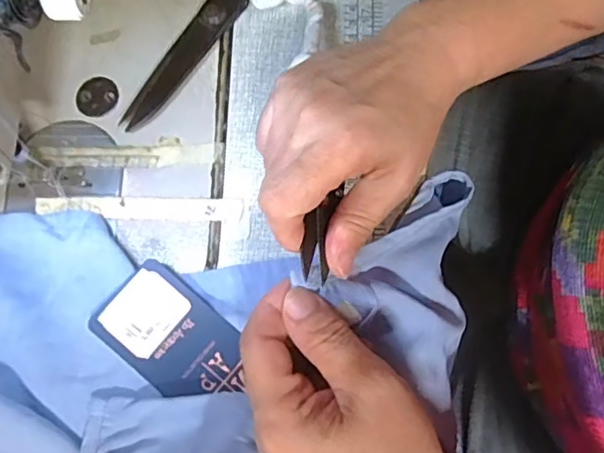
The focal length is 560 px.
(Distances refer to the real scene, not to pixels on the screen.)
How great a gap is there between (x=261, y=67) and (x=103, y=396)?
7.62 inches

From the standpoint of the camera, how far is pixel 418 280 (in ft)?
0.931

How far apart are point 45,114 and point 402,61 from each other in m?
0.210

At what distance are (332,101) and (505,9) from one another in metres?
0.105

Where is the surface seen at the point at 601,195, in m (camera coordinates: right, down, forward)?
(0.181, -0.019, 0.326)

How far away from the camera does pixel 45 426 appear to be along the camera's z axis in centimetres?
28.2

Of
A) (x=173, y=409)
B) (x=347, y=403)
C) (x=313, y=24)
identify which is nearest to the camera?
(x=347, y=403)

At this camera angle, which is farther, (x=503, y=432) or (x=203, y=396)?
(x=503, y=432)

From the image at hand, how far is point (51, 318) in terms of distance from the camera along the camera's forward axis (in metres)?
0.304

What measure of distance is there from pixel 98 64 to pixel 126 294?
14.0cm

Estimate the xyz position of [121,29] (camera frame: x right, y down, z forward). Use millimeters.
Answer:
(-107, -119, 340)

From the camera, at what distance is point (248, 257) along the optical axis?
1.002ft

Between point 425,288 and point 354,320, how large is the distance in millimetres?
47

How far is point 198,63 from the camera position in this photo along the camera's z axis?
0.331 metres

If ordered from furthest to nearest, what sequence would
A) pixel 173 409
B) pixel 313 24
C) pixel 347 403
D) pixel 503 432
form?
1. pixel 503 432
2. pixel 313 24
3. pixel 173 409
4. pixel 347 403

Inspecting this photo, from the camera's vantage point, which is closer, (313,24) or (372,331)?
(372,331)

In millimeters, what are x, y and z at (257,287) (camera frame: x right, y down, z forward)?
(-22, 31, 299)

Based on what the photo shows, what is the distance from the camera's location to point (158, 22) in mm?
337

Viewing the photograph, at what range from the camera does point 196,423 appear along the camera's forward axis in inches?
10.69

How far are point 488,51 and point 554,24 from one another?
1.81 inches

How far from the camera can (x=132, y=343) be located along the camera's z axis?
28.8cm

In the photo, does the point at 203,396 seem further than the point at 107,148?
No

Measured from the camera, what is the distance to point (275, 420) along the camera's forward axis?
221 mm
